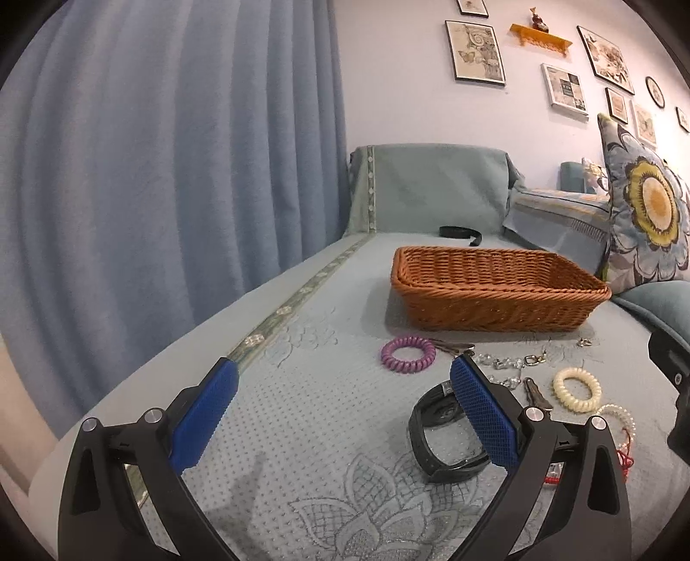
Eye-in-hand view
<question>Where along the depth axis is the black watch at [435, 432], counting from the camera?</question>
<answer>It's 16.1 cm away.</answer>
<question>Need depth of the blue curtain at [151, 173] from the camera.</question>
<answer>Approximately 33.3 cm.</answer>
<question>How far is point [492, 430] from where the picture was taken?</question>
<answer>The depth is 6.6 cm.</answer>
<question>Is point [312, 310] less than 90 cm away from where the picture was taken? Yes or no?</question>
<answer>yes</answer>
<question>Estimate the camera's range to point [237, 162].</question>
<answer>Estimated at 58.8 cm.</answer>
